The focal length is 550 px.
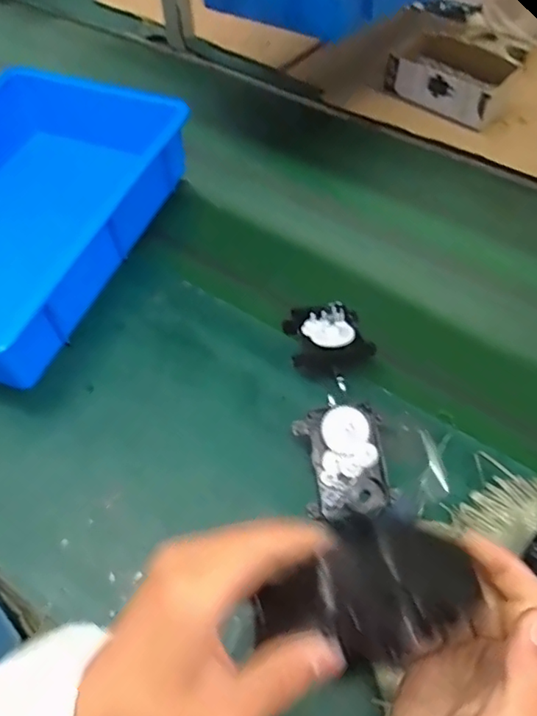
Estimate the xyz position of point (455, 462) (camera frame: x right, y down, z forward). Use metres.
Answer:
(0.175, 0.097, 0.511)

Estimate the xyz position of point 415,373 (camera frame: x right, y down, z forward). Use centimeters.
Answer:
(21.5, 2.3, 79.5)

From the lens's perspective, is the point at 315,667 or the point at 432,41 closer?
the point at 315,667

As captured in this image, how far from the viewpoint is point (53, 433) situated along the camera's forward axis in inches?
21.57

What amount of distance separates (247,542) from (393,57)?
32.76 inches

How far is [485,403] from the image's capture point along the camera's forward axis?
2.450 feet

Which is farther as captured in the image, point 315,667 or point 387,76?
point 387,76

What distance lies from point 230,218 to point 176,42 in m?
0.459

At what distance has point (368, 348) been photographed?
53.8 centimetres

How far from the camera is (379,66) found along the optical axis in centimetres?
86.8

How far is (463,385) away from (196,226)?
0.428 m

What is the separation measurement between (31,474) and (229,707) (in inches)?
14.99

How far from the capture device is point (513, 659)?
0.225 metres

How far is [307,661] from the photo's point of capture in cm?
25.0

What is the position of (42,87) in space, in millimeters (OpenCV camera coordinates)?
(-283, -339, 684)

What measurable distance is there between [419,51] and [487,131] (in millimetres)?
185

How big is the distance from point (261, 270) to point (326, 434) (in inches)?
14.17

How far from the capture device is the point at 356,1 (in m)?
0.710

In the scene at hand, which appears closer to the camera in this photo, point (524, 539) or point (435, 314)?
point (524, 539)

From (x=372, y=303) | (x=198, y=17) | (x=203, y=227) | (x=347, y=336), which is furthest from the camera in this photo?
(x=198, y=17)

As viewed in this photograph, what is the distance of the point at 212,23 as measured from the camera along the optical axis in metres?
0.961

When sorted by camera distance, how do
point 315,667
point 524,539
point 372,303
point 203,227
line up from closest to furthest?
point 315,667, point 524,539, point 203,227, point 372,303

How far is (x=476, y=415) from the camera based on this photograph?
74.7 cm
